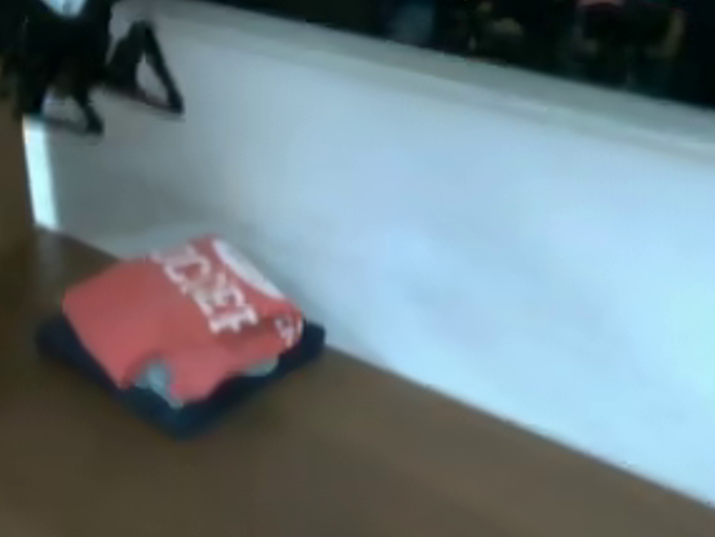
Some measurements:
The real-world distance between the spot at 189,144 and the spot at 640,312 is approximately 61 centimetres.
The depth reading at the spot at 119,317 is 89 centimetres.
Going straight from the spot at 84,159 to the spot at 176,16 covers 31 centimetres.
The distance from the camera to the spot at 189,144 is 108 centimetres.
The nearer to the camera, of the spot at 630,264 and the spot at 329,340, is the spot at 630,264.
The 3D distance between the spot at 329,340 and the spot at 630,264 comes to 42 centimetres.
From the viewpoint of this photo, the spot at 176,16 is 101 centimetres away.
